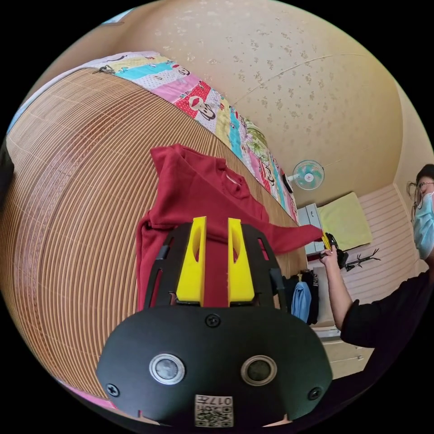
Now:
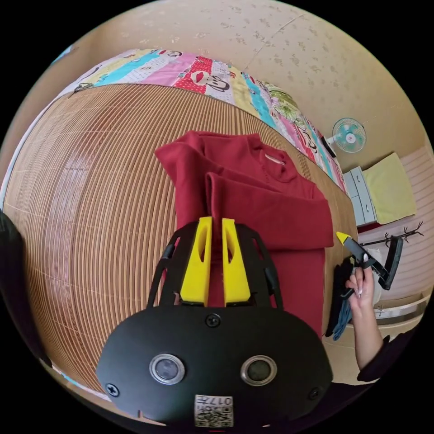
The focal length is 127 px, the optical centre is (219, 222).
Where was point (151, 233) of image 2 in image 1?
[133, 202]
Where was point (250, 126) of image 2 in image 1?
[221, 152]
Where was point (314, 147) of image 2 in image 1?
[272, 181]
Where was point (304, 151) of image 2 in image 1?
[262, 182]
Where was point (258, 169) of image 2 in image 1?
[219, 184]
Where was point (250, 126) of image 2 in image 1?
[220, 152]
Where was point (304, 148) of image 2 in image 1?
[263, 179]
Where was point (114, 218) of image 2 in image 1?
[109, 183]
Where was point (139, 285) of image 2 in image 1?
[112, 239]
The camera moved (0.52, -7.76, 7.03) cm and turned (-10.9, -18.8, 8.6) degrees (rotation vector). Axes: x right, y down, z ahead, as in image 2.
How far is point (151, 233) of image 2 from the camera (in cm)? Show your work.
In image 1: (133, 202)
Lens distortion: too large to triangulate
Estimated depth ≈ 17.2 cm
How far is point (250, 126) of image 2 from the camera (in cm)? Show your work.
In image 1: (220, 152)
Lens distortion: too large to triangulate
Estimated depth ≈ 34.1 cm
